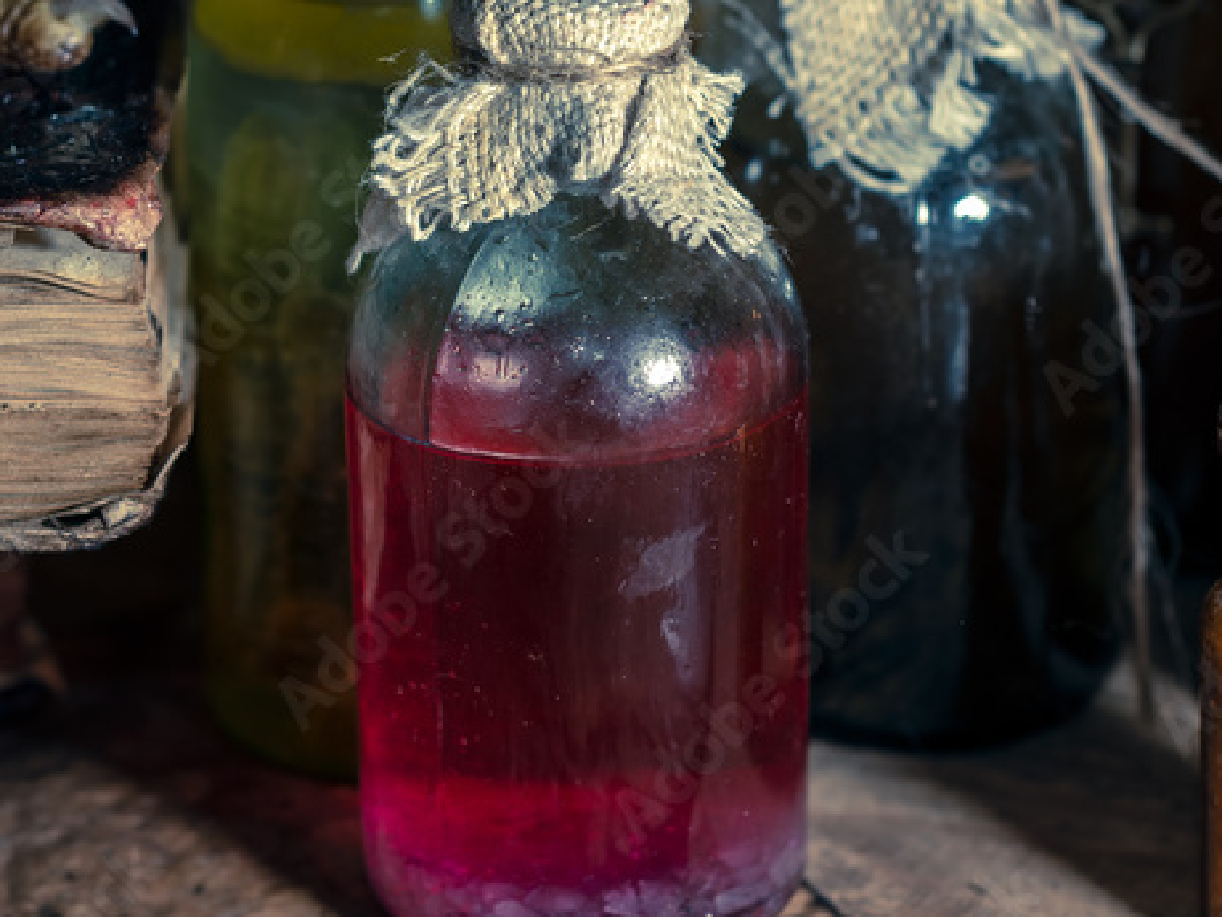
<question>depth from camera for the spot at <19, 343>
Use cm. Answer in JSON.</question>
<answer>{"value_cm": 49.4}</answer>
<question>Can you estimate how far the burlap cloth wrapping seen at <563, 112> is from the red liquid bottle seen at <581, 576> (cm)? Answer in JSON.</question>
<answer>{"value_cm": 5.7}</answer>
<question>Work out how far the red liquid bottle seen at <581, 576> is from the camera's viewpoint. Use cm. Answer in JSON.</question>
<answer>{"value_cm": 49.0}</answer>
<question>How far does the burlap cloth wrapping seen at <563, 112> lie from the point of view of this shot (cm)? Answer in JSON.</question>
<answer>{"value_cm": 47.5}</answer>
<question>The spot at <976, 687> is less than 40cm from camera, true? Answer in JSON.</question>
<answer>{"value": false}</answer>
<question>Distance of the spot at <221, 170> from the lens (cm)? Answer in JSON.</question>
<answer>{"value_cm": 54.1}</answer>
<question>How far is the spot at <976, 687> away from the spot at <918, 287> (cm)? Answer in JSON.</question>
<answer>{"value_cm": 5.7}</answer>
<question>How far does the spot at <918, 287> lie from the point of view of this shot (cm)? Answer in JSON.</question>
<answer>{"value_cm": 53.4}</answer>
